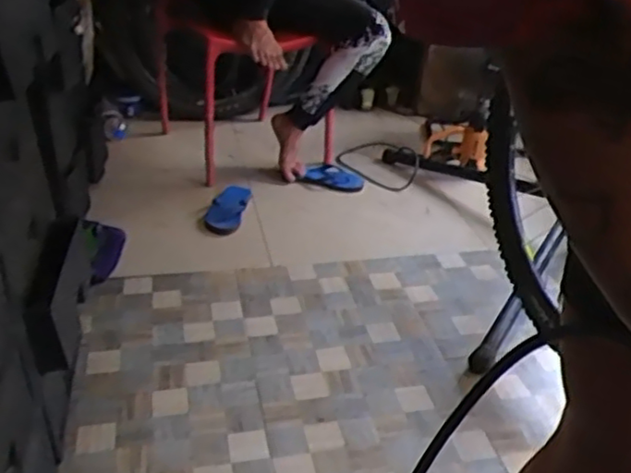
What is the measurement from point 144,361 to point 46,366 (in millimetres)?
312

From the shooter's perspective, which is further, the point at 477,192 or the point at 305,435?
the point at 477,192

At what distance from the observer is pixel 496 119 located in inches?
57.07

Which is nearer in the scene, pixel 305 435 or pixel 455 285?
pixel 305 435

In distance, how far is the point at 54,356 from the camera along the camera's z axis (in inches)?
41.56

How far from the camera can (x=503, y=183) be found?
146.1cm

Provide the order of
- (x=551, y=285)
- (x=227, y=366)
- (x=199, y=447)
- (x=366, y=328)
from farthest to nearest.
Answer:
(x=551, y=285) → (x=366, y=328) → (x=227, y=366) → (x=199, y=447)

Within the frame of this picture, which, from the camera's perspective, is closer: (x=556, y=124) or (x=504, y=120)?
(x=556, y=124)

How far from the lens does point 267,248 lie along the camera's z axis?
1802 mm

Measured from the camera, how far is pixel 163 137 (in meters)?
2.319

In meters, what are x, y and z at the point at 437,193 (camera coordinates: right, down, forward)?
(0.408, -0.144, 2.197)

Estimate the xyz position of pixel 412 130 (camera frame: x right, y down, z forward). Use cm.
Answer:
(40.4, -44.1, 273.6)

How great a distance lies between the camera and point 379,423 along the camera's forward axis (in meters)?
1.233

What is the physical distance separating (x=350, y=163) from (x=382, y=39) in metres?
0.481

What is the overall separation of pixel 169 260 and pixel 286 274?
30.4 cm

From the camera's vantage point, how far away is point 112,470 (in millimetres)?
1070

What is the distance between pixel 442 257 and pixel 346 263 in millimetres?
276

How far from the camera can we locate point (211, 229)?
182.7 centimetres

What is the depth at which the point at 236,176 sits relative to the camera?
215.5 cm

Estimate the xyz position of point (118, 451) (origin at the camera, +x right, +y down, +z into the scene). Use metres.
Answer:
(-0.333, 0.364, 1.111)

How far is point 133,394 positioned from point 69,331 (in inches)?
8.27

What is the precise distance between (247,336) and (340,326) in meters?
0.222

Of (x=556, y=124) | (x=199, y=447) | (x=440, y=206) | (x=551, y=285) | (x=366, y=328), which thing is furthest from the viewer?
(x=440, y=206)
